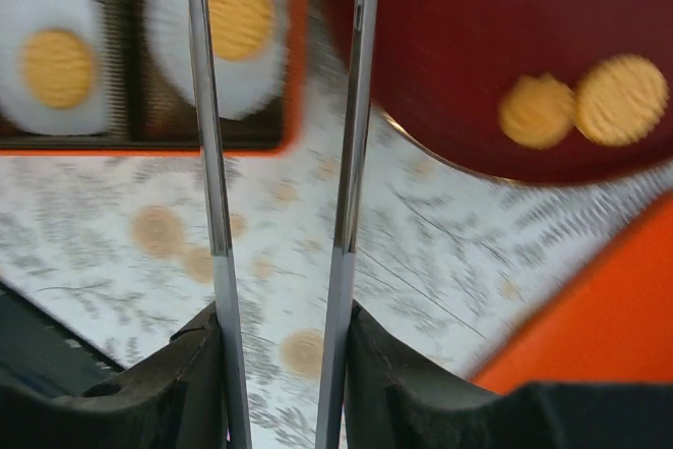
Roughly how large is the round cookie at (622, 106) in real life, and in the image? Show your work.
Real span ≈ 5.2 cm
Edge pixels: (622, 55), (622, 146)
Apparent span = 146 - 55 = 91 px
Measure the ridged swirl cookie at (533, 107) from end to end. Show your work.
Real span ≈ 4.3 cm
Edge pixels: (511, 90), (566, 133)
Apparent span = √((566 - 511)² + (133 - 90)²) = 70 px
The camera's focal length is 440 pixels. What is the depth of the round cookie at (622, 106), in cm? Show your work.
Distance from the camera = focal length × real span / apparent span = 440 × 5.2 / 91 = 25.1 cm
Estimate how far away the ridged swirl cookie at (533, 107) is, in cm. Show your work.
Distance from the camera = focal length × real span / apparent span = 440 × 4.3 / 70 = 27.0 cm
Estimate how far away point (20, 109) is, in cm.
28.6
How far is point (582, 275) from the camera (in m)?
0.304
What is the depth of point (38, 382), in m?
0.370
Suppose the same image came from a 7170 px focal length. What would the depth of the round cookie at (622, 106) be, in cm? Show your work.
Distance from the camera = focal length × real span / apparent span = 7170 × 5.2 / 91 = 409.7 cm
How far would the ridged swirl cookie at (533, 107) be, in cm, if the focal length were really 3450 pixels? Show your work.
Distance from the camera = focal length × real span / apparent span = 3450 × 4.3 / 70 = 211.9 cm
